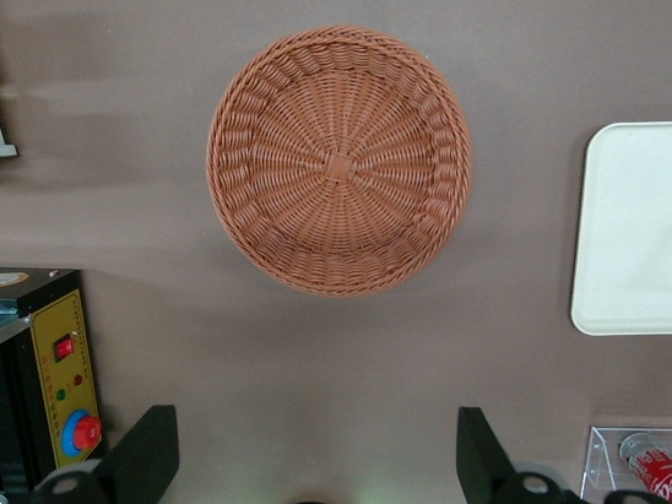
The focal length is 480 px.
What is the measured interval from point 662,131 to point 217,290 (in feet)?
1.890

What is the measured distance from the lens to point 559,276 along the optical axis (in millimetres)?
590

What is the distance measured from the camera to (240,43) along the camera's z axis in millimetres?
553

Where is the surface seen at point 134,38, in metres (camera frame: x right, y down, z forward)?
(-0.232, -0.246, 0.561)

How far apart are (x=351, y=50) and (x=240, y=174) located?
187 millimetres

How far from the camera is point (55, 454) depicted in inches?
22.94

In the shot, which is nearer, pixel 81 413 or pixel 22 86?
pixel 22 86

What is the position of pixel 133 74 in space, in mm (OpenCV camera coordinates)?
(-238, -209, 572)

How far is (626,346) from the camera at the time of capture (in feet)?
1.990

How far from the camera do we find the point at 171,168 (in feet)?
1.956

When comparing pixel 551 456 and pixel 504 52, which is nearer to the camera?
pixel 504 52

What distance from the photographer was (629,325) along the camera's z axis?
0.597 metres

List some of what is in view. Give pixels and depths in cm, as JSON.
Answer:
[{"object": "basket", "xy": [339, 161], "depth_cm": 56.3}, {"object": "tray", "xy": [641, 232], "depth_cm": 56.7}]

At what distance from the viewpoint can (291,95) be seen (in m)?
0.550

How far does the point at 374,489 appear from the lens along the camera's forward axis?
69.1 cm

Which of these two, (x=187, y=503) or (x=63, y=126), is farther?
(x=187, y=503)

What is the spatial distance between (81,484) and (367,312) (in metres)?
0.526

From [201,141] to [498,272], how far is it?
0.402 meters
